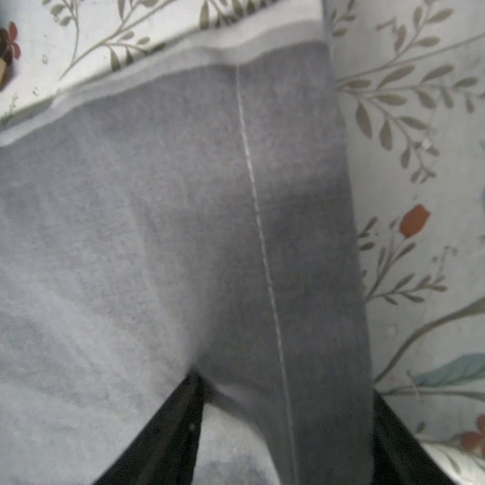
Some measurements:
Prompt: The grey cloth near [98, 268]: nearer than 1 inch to the end effector's fingertips? Write 1 for yes and 0 for no.
Response: 0

